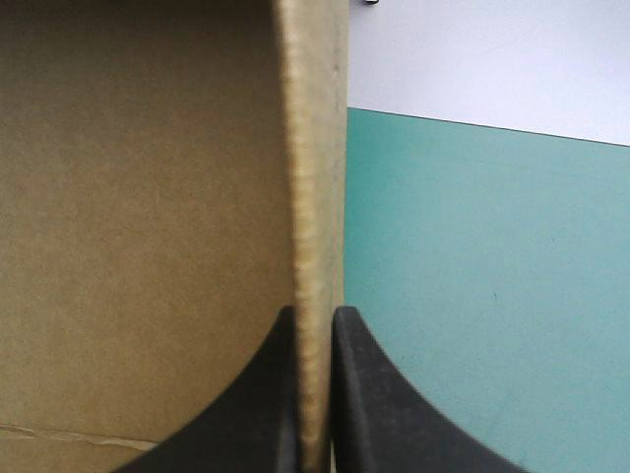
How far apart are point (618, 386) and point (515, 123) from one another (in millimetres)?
294

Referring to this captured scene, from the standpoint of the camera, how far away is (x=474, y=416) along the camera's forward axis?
16.40 inches

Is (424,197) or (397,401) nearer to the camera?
(397,401)

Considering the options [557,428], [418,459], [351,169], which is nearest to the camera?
[418,459]

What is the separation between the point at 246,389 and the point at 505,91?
1.904 ft

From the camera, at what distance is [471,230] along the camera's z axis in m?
0.511

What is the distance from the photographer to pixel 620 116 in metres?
0.543

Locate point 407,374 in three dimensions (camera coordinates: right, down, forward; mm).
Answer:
(85, 147, 445)

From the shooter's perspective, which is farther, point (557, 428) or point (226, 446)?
point (557, 428)

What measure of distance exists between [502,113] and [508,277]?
20.5cm

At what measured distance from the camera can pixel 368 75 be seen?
2.057 feet

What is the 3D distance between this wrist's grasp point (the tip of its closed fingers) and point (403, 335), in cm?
36.3

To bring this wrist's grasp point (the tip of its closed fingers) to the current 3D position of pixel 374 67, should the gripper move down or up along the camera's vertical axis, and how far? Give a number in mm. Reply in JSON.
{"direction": "up", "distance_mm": 221}

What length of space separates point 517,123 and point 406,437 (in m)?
0.560

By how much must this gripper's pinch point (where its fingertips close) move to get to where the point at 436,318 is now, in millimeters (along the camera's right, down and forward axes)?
(116, 69, 346)

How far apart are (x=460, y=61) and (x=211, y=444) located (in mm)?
615

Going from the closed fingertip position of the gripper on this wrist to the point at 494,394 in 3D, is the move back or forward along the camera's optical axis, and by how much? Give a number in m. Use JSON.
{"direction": "forward", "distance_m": 0.301}

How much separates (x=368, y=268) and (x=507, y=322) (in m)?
0.140

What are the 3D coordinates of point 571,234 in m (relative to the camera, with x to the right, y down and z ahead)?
(0.257, 0.020, 0.490)

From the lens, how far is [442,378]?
0.438 metres

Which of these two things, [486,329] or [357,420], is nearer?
[357,420]

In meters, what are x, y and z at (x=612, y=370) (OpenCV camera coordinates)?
(0.254, 0.133, 0.417)

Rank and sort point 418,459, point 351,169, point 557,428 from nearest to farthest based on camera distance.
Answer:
point 418,459 → point 557,428 → point 351,169

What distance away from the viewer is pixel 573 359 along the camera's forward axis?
16.82 inches

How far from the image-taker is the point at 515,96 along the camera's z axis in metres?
0.576

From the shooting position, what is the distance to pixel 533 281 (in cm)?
47.1

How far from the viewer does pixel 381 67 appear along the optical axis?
62.7 cm
